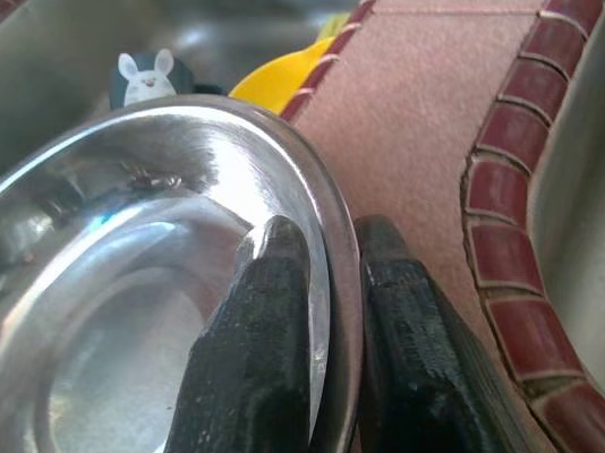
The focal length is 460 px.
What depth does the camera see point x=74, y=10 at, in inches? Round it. approximately 18 inches
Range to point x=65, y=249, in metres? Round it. approximately 0.17 metres
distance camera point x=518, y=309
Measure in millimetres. approximately 98 millimetres
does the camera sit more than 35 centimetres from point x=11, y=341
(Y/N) N
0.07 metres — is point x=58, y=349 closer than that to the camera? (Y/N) N
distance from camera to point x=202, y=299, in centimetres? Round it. approximately 15 centimetres
